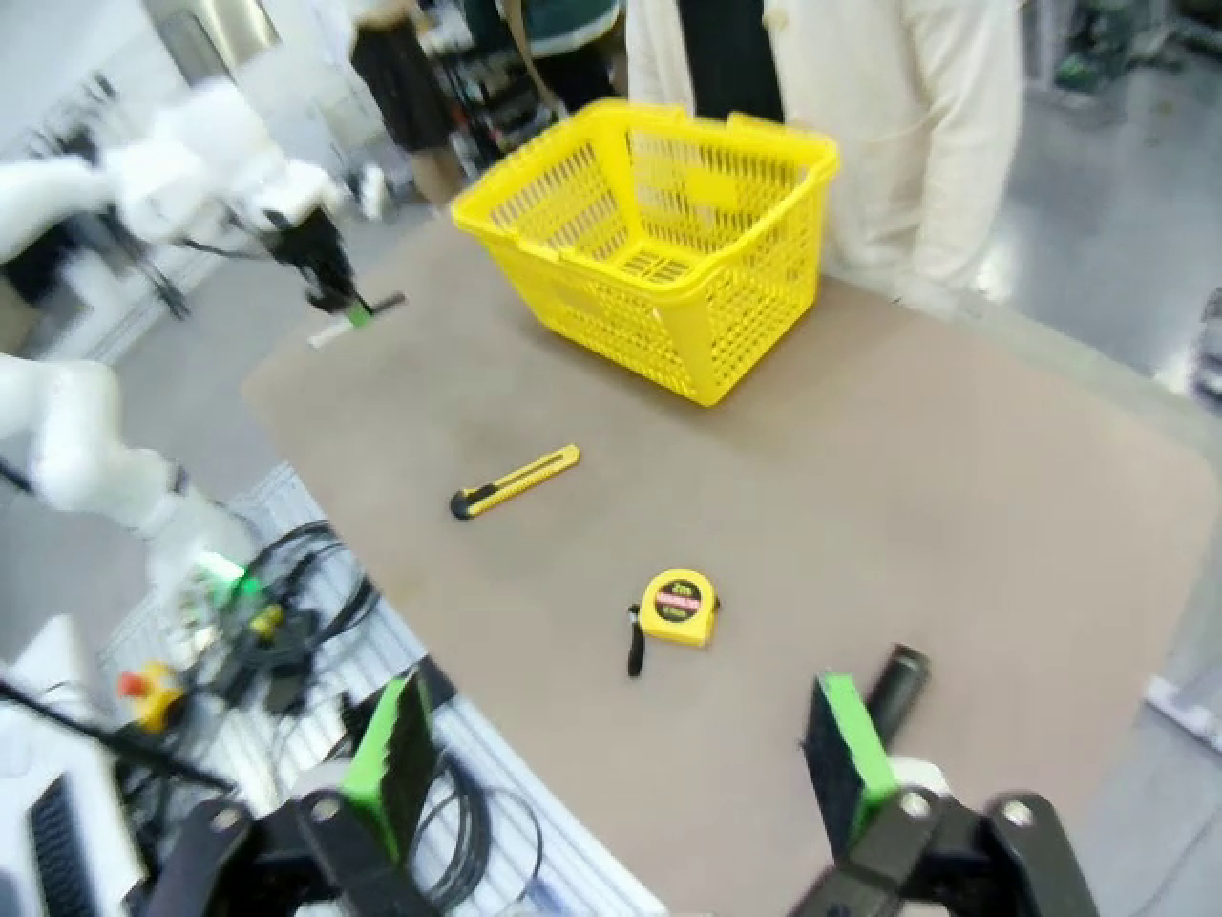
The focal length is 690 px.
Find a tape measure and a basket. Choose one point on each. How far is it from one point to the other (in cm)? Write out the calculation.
Tape measure: at (676, 610), depth ≈ 54.6 cm
Basket: at (655, 234), depth ≈ 86.0 cm
Difference across the image ≈ 42.0 cm
Depth difference = 86.0 - 54.6 = 31.4 cm
Straight-line distance = sqrt(difference across the image^2 + depth difference^2) = sqrt(42.0^2 + 31.4^2) = 52.4 cm
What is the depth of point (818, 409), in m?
0.647
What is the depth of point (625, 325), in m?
0.649
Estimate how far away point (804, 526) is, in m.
0.579
